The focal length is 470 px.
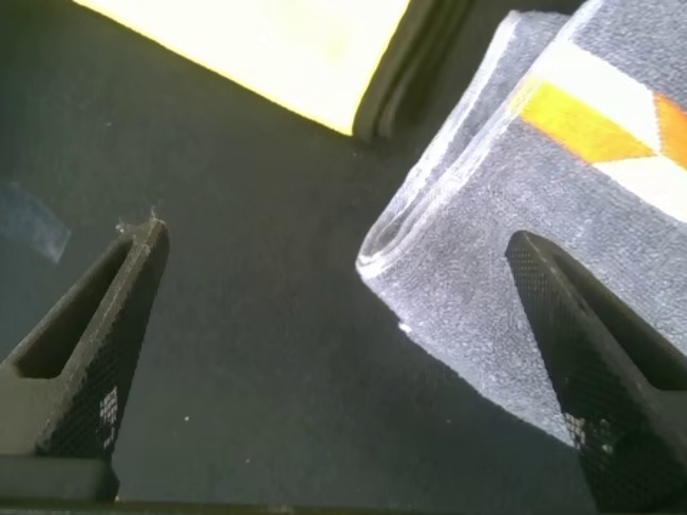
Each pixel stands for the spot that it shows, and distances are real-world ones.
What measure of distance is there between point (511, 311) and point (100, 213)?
0.230m

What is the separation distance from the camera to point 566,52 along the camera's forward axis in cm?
18.9

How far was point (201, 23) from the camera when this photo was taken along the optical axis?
9.35 inches

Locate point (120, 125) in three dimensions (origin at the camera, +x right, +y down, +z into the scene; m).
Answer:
(-0.128, -0.076, 0.255)

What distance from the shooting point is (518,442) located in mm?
247

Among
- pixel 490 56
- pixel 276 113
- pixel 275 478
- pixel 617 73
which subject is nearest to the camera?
pixel 617 73

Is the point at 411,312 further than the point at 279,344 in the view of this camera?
No

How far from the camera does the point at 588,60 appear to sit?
7.35 inches

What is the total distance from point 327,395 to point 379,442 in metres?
0.039

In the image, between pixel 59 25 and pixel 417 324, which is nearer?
pixel 417 324

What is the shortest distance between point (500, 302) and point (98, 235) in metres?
0.226

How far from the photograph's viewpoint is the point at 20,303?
286mm

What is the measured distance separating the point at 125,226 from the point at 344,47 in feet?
0.519

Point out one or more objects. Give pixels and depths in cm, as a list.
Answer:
- grey towel [434,255]: 19.2 cm

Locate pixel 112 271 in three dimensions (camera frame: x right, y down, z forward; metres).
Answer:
(-0.051, 0.003, 0.097)

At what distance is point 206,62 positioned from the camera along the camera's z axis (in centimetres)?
23.6

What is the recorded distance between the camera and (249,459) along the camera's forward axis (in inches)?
10.73

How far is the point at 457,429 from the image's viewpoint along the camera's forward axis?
0.250 meters
